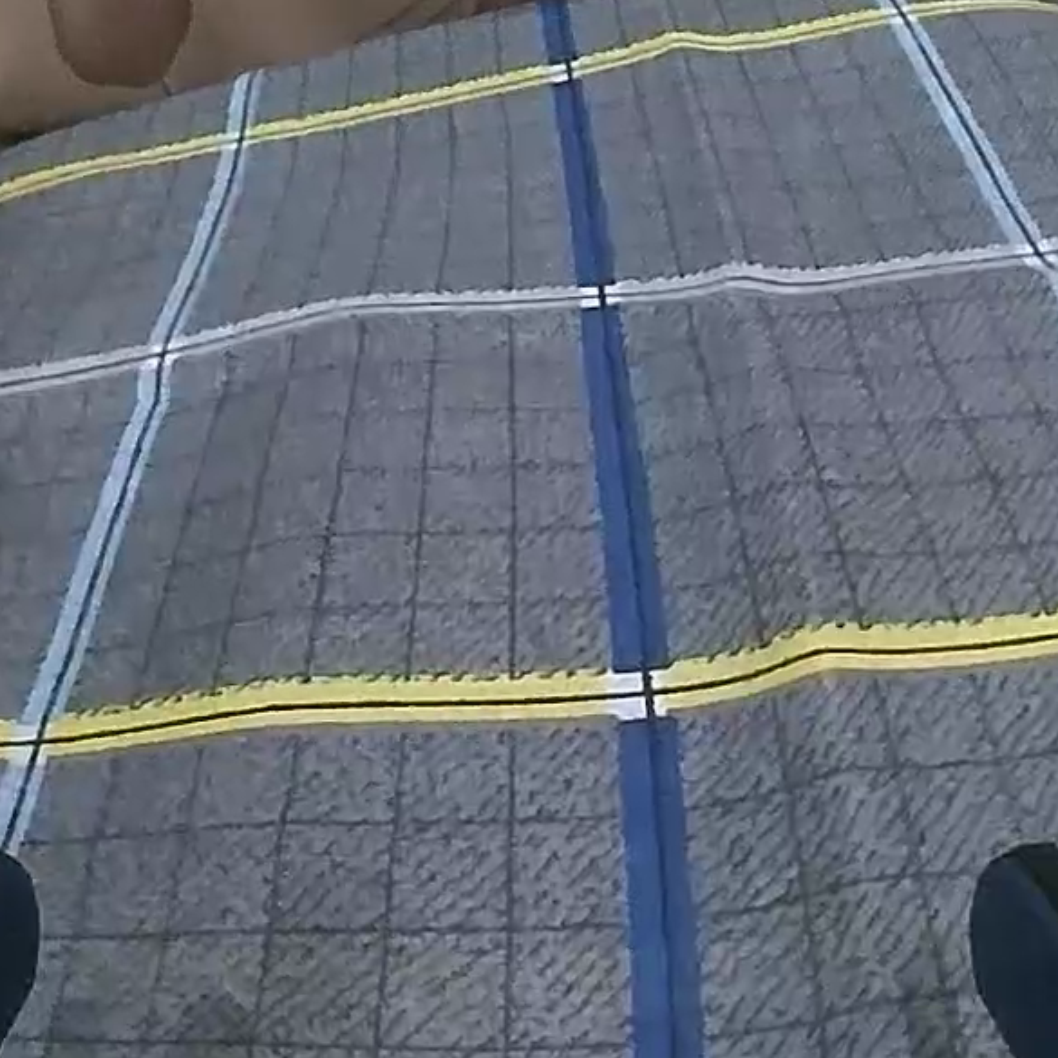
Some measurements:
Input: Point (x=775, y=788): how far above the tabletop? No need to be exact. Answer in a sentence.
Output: It's 0 cm up.
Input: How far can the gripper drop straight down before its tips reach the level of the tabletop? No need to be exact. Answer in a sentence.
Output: The drop is 2 cm.
